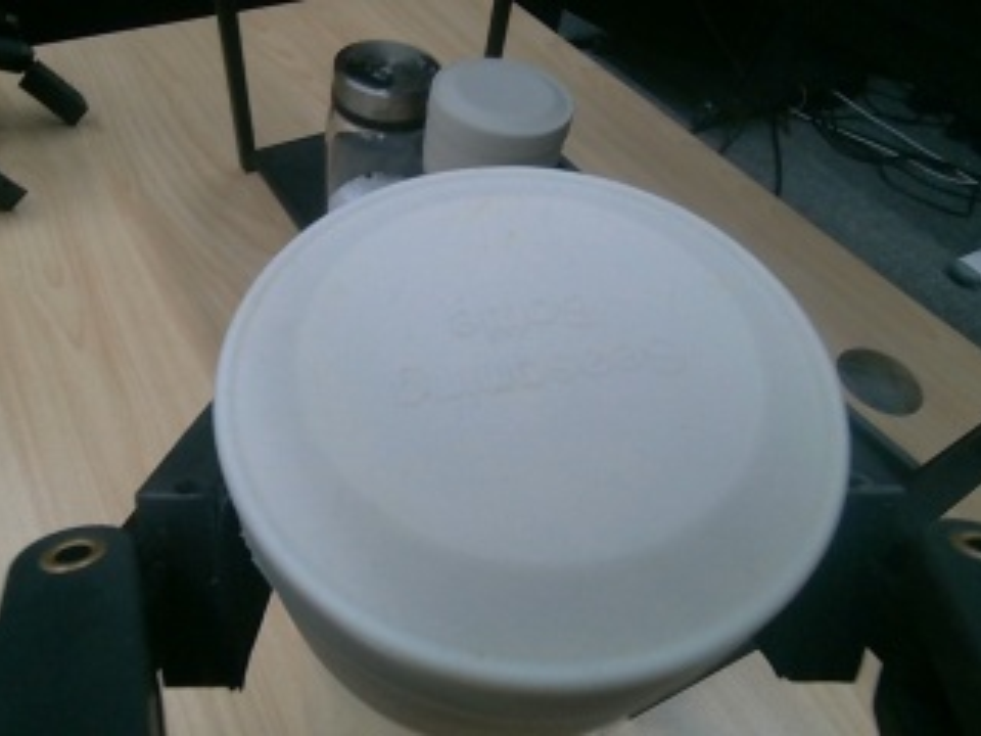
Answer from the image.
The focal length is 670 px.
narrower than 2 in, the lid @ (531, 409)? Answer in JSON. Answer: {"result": false}
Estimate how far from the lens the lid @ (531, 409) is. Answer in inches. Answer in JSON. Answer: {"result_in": 2.7}
